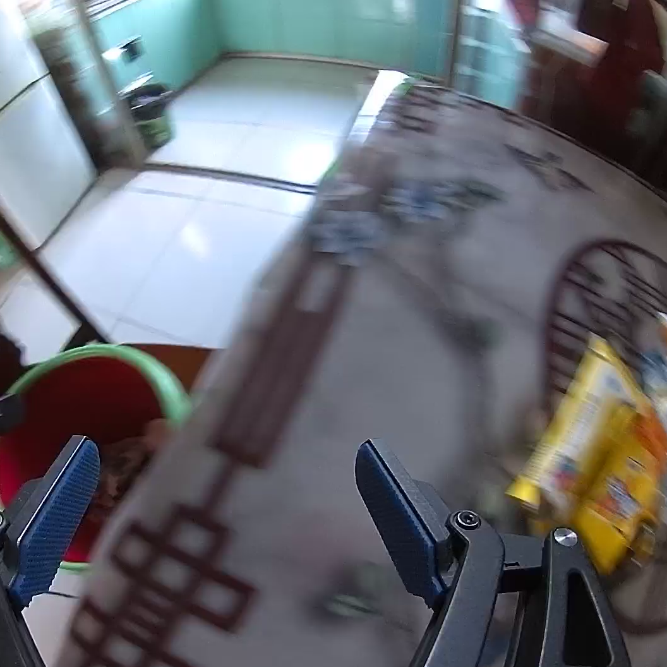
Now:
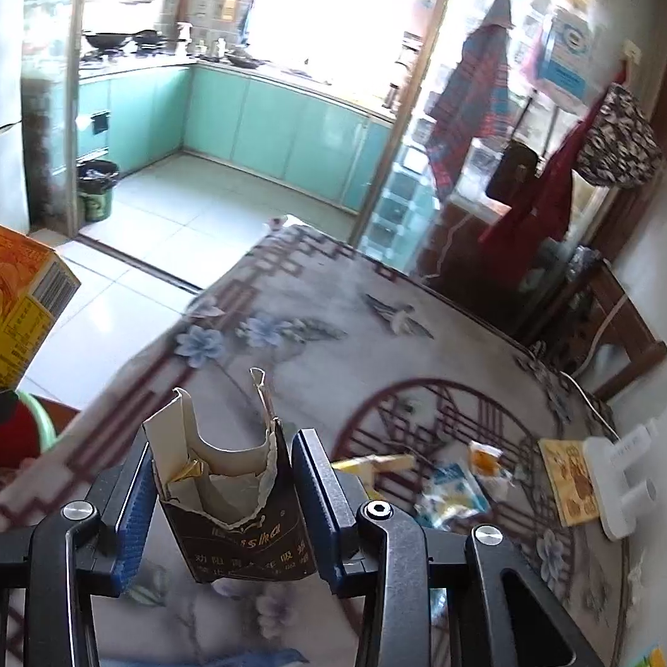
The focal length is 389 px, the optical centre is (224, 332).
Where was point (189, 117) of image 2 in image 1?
[221, 19]
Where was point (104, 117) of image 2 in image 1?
[134, 44]
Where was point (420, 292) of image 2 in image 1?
[555, 138]
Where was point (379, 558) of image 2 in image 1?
on the gripper
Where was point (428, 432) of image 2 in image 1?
[623, 309]
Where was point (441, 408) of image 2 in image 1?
[626, 275]
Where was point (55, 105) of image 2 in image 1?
[76, 47]
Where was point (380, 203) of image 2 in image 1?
[462, 52]
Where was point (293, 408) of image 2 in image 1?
[484, 297]
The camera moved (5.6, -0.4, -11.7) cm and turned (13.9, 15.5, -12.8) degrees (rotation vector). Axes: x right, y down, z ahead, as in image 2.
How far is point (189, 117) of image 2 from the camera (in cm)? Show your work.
In image 1: (221, 19)
Lens distortion: too large to triangulate
Depth by eye ≈ 259.8 cm
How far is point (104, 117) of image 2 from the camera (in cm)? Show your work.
In image 1: (134, 44)
Lens distortion: too large to triangulate
Depth by eye ≈ 186.5 cm
